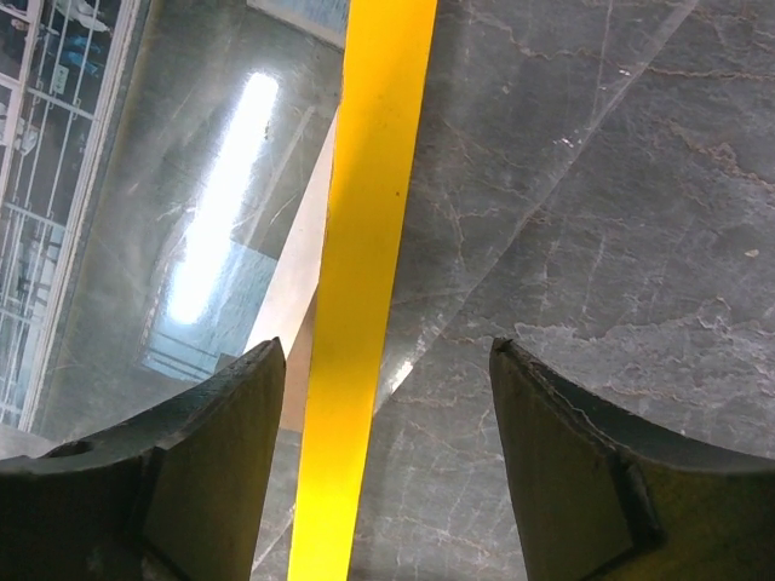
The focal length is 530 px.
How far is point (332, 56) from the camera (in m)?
0.15
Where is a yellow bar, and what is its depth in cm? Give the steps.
Pixel: (350, 303)
Edges: (319, 284), (390, 294)
Size in the image = sqrt((390 - 319)^2 + (294 - 284)^2) = 72 px
Physical size ≈ 2.0 cm
Depth = focal length * physical size / size in the image = 530 * 2.0 / 72 = 14.7 cm
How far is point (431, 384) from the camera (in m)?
0.18
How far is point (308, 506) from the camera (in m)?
0.17
